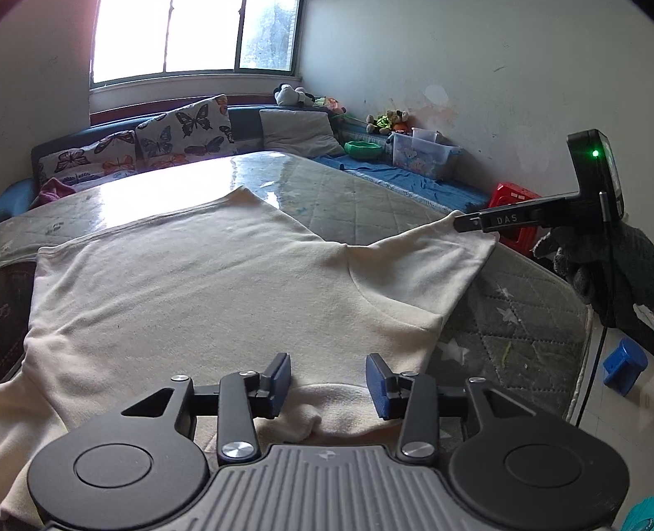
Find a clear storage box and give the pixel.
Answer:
[423,155]

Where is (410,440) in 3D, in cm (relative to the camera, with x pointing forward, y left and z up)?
(6.3, -2.0, -4.2)

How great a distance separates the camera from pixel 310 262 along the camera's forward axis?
0.260 meters

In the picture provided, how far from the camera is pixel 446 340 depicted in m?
0.203

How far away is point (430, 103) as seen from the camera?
1942 mm

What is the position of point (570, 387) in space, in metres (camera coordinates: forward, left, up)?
(0.167, -0.187, -0.089)

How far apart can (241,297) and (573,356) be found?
0.924 ft

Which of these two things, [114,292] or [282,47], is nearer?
[114,292]

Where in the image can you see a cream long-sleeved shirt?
[210, 285]

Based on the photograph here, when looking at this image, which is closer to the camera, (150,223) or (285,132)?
(150,223)

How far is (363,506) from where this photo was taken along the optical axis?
0.044 m

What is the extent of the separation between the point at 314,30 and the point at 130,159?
2219mm

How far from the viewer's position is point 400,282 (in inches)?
9.91

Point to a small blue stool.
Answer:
[623,369]

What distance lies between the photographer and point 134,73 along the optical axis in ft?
5.928

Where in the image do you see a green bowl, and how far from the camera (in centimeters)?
(362, 149), 203.1 centimeters

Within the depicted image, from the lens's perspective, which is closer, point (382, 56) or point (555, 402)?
point (555, 402)

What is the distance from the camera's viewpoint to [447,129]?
191.8cm

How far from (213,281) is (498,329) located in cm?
22.9

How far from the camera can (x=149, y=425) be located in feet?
0.200

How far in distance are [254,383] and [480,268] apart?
0.256 metres
